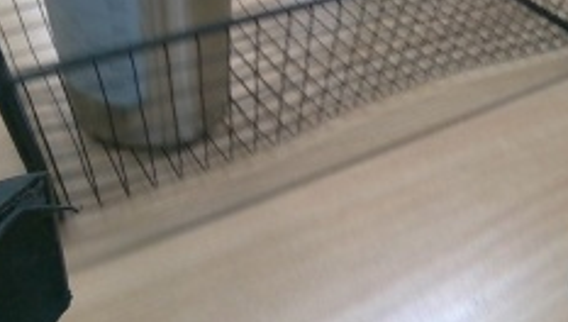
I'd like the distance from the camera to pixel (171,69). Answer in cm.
25.2 centimeters or so.
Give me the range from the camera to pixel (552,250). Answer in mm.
Somewhere near 250 millimeters.
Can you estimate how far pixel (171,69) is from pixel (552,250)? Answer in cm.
roughly 20.0 centimeters
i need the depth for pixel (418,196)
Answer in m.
I'd estimate 0.274 meters.
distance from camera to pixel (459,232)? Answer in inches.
Maybe 10.1 inches.
